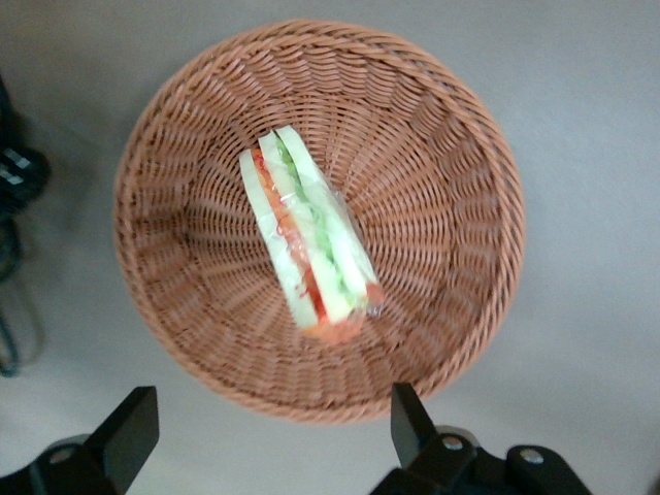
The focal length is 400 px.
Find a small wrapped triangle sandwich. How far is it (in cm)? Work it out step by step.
Position in the image: (307, 240)
Opposite edges: (270, 251), (348, 219)
Size in the image = sqrt((348 - 270)^2 + (251 - 219)^2) = 84 px
True size ≈ 5.0 cm
Depth = focal length * true size / size in the image = 400 * 5.0 / 84 = 23.8 cm
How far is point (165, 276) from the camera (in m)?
0.320
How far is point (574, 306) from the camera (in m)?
0.335
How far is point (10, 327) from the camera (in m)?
0.387
